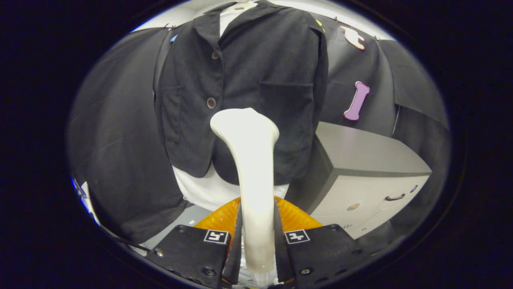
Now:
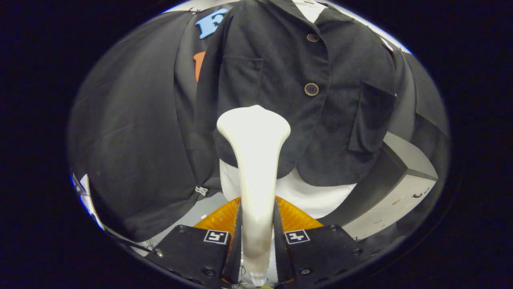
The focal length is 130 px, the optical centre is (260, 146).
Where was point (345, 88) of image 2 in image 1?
[242, 93]
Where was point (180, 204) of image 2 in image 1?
[170, 211]
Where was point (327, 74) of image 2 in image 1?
[221, 86]
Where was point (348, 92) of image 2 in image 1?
[245, 96]
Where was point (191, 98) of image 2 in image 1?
hidden
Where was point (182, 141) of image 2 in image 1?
[165, 152]
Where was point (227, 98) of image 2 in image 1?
[166, 120]
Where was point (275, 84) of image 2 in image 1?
[188, 105]
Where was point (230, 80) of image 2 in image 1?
[165, 106]
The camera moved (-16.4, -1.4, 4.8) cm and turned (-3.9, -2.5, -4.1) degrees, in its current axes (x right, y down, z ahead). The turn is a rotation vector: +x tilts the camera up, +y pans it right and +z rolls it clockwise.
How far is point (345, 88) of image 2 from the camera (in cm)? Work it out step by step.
Same point in image 1: (242, 93)
Lens distortion: too large to triangulate
Depth ≈ 16.5 cm
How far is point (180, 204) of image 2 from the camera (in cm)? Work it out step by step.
Same point in image 1: (170, 211)
Lens distortion: too large to triangulate
Depth ≈ 101.1 cm
